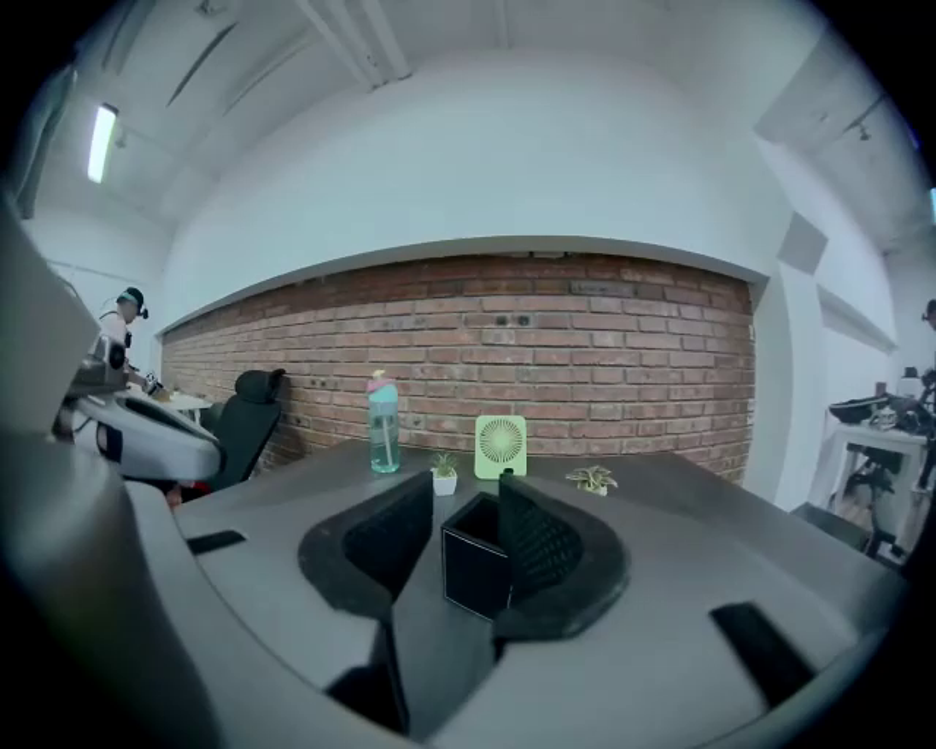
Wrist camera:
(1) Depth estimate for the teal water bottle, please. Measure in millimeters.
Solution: 553mm
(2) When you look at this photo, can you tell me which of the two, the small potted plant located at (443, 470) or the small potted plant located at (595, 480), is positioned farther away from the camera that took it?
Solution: the small potted plant located at (443, 470)
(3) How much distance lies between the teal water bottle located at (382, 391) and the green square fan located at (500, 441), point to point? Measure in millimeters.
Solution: 335mm
